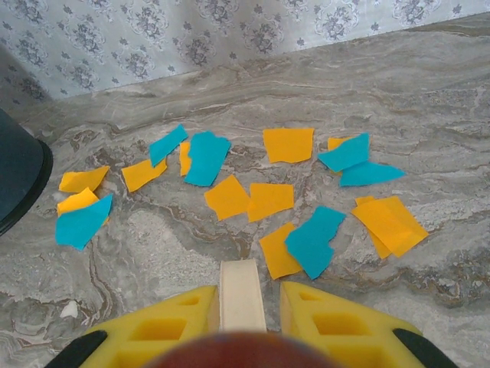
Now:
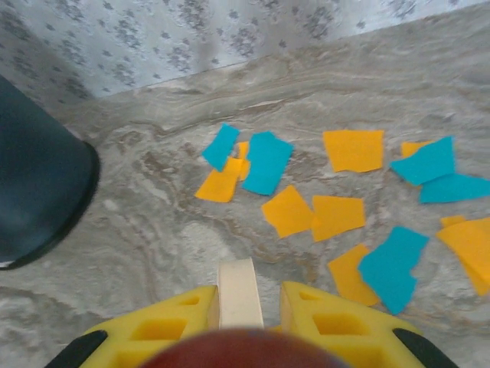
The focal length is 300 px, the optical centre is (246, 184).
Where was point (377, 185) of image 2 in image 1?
[306, 173]
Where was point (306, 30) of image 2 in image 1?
[253, 44]
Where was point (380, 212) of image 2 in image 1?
[307, 195]
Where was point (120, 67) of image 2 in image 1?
[79, 70]
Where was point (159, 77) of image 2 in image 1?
[117, 81]
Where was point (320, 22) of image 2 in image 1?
[265, 38]
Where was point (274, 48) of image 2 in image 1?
[225, 59]
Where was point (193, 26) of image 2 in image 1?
[150, 34]
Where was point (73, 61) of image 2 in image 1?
[30, 61]
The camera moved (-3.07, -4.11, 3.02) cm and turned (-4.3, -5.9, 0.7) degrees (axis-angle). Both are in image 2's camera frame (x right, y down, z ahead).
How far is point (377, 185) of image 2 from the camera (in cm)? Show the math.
In image 1: (306, 173)
Lens distortion: small
Corrected for the turn = (306, 173) rotated by (4.3, 5.9, -0.7) degrees = (339, 149)
Parallax in x = 339 - 377 = -38 px
Pixels from centre = 339 - 246 = 93 px
Depth = (focal length * move right - pixels from centre * move ahead) / parallax = (300 * (-3.07) - 93 * 3.02) / (-38) = (-921 - 280.86) / (-38) = -1201.86 / (-38) = 31.6 cm
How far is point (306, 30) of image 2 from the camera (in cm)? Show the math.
In image 1: (253, 44)
Lens distortion: small
Corrected for the turn = (253, 44) rotated by (4.3, 5.9, -0.7) degrees = (283, 14)
Parallax in x = 283 - 306 = -23 px
Pixels from centre = 283 - 246 = 37 px
Depth = (focal length * move right - pixels from centre * move ahead) / parallax = (300 * (-3.07) - 37 * 3.02) / (-23) = (-921 - 111.74) / (-23) = -1032.74 / (-23) = 44.9 cm
